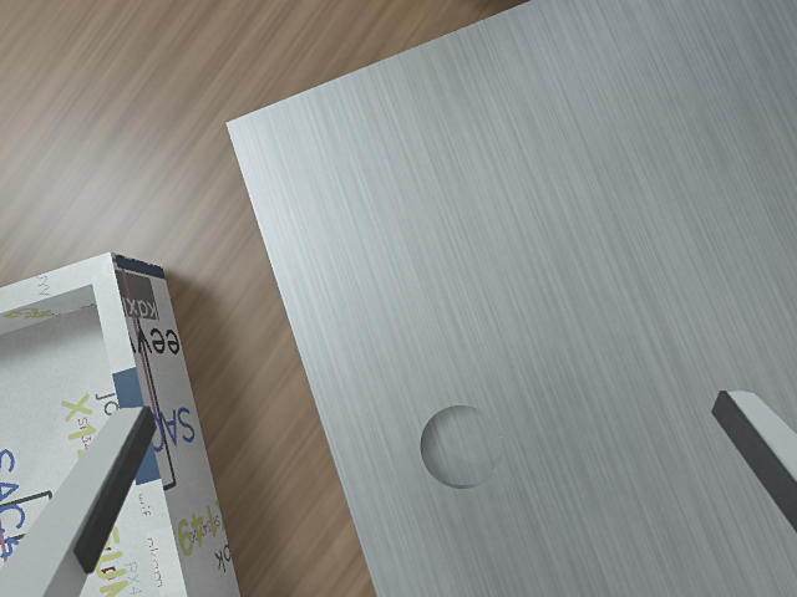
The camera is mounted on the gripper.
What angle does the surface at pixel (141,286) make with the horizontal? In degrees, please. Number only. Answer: 90
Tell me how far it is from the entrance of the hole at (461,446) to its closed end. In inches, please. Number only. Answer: 0.2
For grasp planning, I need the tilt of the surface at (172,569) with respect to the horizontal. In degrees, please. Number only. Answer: 0
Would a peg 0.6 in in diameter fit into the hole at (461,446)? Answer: Yes.
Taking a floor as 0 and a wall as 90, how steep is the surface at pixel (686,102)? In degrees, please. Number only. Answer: 0
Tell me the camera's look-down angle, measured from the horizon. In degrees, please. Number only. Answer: 81
